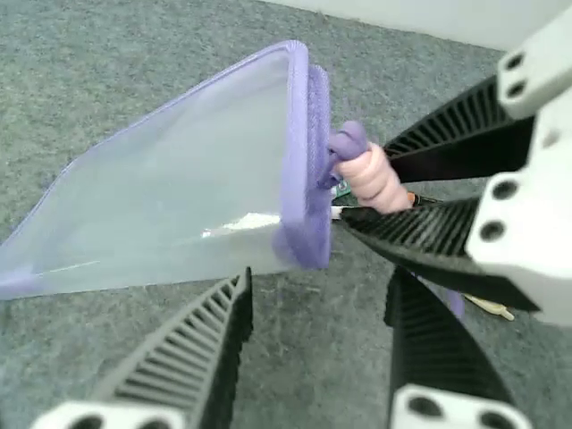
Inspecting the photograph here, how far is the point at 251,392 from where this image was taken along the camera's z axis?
0.846 ft

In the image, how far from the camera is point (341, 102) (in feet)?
1.191

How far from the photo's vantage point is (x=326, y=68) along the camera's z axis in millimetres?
371

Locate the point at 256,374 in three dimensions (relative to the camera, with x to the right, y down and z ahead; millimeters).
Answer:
(-15, 105, 262)

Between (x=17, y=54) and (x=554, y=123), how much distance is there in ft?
1.088

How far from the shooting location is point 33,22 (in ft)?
0.995

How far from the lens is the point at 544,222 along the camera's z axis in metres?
0.085

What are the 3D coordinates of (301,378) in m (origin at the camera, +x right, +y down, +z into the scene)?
(0.015, 0.111, 0.272)

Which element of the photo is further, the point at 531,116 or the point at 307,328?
the point at 307,328

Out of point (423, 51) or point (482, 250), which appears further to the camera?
point (423, 51)

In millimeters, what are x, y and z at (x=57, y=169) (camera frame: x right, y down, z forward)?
(-145, -28, 269)

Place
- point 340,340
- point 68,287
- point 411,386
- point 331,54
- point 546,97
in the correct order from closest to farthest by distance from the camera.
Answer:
point 411,386 → point 546,97 → point 68,287 → point 340,340 → point 331,54

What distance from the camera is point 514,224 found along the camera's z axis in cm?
9.1

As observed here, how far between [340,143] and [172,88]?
225 mm

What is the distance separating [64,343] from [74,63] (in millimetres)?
198

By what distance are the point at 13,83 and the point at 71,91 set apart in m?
0.037

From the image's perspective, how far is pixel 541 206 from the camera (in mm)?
88

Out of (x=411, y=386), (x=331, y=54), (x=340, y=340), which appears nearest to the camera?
(x=411, y=386)

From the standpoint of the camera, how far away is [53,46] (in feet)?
0.988

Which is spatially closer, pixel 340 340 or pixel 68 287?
pixel 68 287

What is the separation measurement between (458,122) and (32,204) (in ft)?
0.814

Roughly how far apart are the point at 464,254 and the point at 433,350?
0.027 metres

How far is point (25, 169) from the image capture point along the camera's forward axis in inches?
10.34
